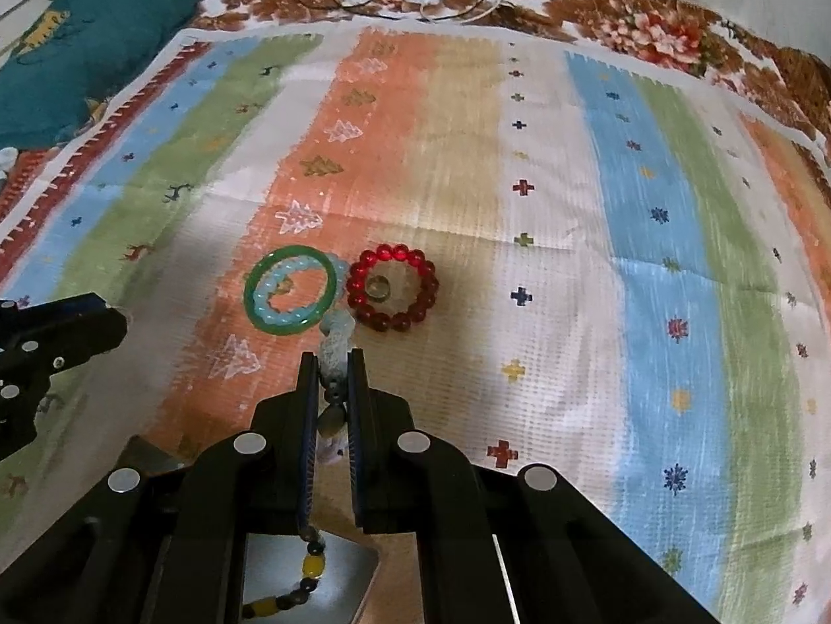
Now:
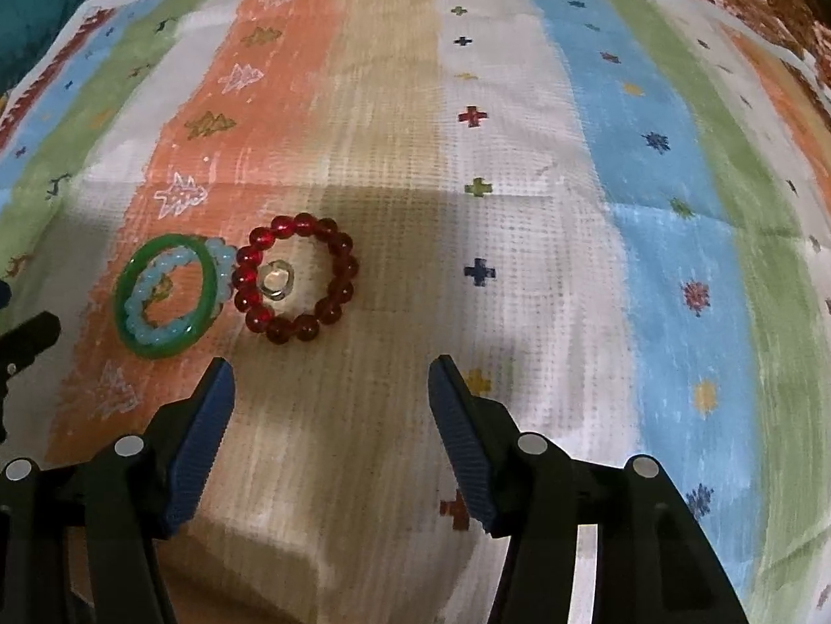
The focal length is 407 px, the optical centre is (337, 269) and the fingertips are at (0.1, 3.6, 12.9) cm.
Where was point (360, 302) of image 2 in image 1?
[438, 308]
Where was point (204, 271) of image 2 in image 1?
[328, 275]
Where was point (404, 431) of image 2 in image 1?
[464, 398]
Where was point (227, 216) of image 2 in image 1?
[339, 239]
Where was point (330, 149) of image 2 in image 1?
[419, 200]
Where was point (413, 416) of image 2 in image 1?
[470, 388]
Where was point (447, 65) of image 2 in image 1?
[507, 143]
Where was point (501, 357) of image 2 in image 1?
[533, 353]
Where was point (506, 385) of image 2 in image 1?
[535, 371]
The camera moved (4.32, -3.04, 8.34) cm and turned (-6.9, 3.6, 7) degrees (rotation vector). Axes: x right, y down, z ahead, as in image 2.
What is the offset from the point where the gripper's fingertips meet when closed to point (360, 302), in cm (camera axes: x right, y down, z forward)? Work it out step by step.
Same point in image 1: (438, 308)
Lens distortion: small
Corrected for the turn = (438, 308) rotated by (6.9, -3.6, -7) degrees = (412, 248)
Parallax in y = 248 - 302 = -54 px
Pixels from centre = 248 - 269 = -21 px
Depth = (focal length * move down - pixels from centre * move ahead) / parallax = (407 * (-3.04) - (-21) * 8.34) / (-54) = (-1237.28 - (-175.14)) / (-54) = -1062.14 / (-54) = 19.7 cm
Right of the camera = (x - centre x) * depth / focal length = (360 - 337) * 19.7 / 407 = 1.1 cm
Down from the camera = (y - centre y) * depth / focal length = (302 - 269) * 19.7 / 407 = 1.6 cm
Offset = (right, down, depth) - fingertips = (1.1, 1.6, 19.7) - (0.1, 3.6, 12.9) = (1.0, -2.0, 6.8) cm
If I closed now, would that point be between the fingertips? no
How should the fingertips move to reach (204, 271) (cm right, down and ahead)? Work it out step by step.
Same point in image 1: (328, 275)
Lens distortion: small
Corrected for the turn = (328, 275) rotated by (6.9, -3.6, -7) degrees = (300, 229)
Parallax in x = 300 - 204 = 96 px
Pixels from centre = 300 - 337 = -37 px
Depth = (focal length * move right - pixels from centre * move ahead) / parallax = (407 * 4.32 - (-37) * 8.34) / 96 = (1758.24 - (-308.58)) / 96 = 2066.82 / 96 = 21.5 cm
Right of the camera ~ -7.3 cm
Down from the camera ~ 0.1 cm
Offset = (right, down, depth) - fingertips = (-7.3, 0.1, 21.5) - (0.1, 3.6, 12.9) = (-7.4, -3.5, 8.6) cm
If I closed now, would that point be between the fingertips? no
